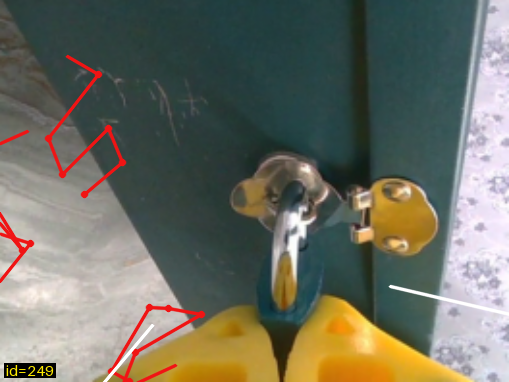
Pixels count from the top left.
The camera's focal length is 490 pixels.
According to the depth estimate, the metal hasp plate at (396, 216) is 0.089 m from the camera.
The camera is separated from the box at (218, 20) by 0.072 m.
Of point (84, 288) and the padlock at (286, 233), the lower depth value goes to the padlock at (286, 233).
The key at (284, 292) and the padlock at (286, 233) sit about 0.010 m from each other.
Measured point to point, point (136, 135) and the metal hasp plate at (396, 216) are 0.054 m apart.
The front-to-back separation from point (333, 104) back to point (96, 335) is 0.107 m.
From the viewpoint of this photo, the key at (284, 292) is 0.083 m away.
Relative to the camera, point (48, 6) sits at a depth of 0.080 m.
